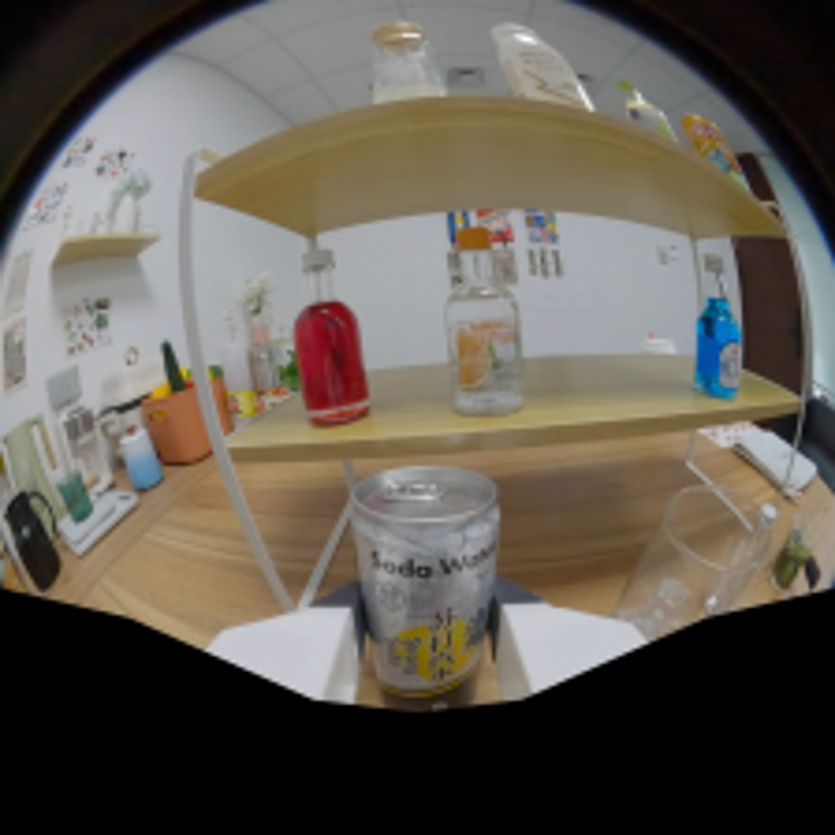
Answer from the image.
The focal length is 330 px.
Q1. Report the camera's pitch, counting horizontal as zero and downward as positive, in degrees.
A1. 18

